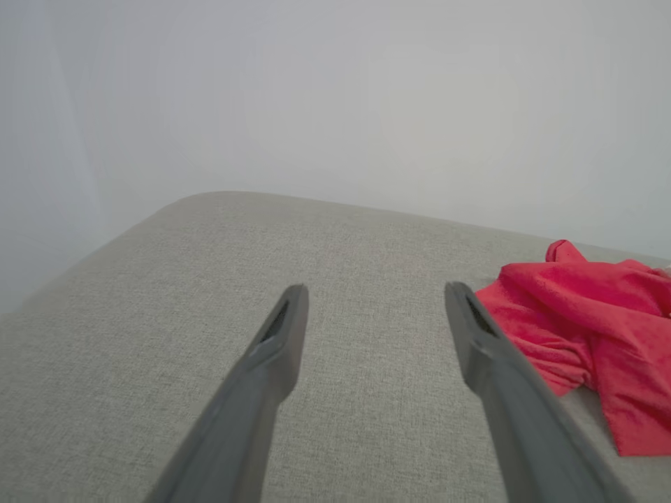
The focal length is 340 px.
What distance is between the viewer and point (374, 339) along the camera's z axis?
10.41 inches

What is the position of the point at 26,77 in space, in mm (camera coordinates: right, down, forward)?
(-508, -287, 588)

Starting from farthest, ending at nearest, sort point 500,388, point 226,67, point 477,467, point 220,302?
point 226,67 > point 220,302 > point 477,467 > point 500,388

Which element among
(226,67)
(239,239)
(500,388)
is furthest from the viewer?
(226,67)

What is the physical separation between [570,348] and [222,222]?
0.38 m

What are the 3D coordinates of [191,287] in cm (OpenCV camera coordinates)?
(-12.8, 3.2, 32.4)

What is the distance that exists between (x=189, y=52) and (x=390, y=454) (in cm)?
63.3

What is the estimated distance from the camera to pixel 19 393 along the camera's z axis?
24.4 centimetres

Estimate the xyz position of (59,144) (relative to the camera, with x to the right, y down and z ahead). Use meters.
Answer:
(-0.509, -0.197, 0.670)

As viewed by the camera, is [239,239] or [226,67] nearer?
[239,239]

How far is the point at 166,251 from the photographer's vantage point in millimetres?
378

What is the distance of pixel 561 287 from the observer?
9.82 inches

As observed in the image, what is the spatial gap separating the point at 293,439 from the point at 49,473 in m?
0.14

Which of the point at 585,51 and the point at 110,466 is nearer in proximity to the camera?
the point at 110,466

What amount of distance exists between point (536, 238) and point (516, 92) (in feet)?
0.91

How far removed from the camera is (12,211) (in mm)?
650

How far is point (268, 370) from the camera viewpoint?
77mm

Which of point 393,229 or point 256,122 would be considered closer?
point 393,229

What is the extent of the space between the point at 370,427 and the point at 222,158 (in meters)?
0.57

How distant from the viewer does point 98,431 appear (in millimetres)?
222

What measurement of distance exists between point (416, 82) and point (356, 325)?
1.426 ft

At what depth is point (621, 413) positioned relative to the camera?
0.641 ft

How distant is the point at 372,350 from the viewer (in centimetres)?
25.7
